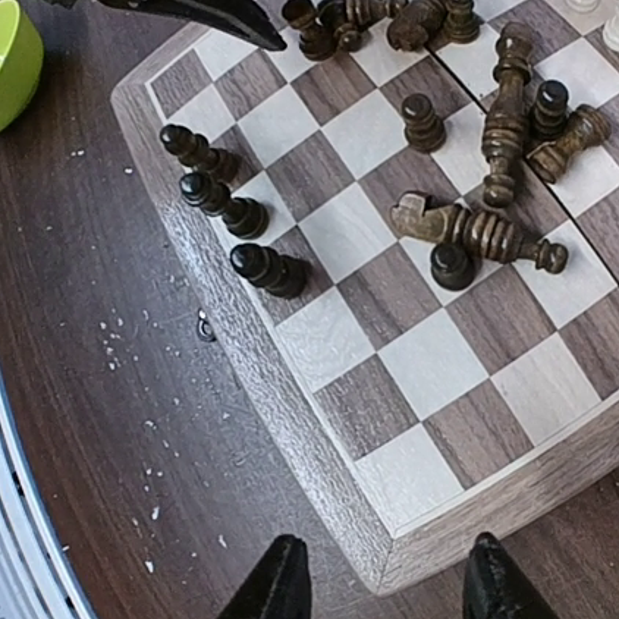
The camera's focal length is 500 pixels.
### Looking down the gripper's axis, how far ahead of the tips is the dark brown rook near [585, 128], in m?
Around 0.111 meters.

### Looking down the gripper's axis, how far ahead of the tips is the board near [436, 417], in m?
Around 0.080 meters.

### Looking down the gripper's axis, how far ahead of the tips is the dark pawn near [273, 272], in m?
Around 0.096 meters.

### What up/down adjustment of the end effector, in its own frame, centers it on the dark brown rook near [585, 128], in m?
Up 0.075 meters.

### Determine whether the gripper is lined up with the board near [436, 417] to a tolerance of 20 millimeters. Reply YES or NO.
NO.

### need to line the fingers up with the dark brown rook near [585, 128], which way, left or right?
Right.

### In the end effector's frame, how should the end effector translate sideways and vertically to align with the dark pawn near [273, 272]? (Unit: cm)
Left 3.8 centimeters and up 2.4 centimeters.

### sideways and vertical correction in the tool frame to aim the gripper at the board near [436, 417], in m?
Right 0.020 meters and down 0.026 meters.

